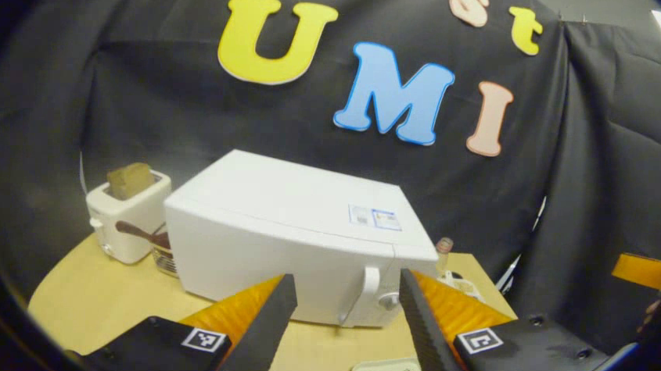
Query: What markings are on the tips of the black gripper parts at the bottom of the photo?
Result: They have square black and white patterned markers on them.
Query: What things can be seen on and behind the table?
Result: A toaster, a microwave, a black curtain and colourful letters
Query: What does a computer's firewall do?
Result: Blocks unwanted network traffic
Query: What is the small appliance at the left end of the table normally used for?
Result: Toasting bread
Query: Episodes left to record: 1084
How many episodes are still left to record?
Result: 1084 episodes
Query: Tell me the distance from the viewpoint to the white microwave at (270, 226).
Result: 34.0 cm
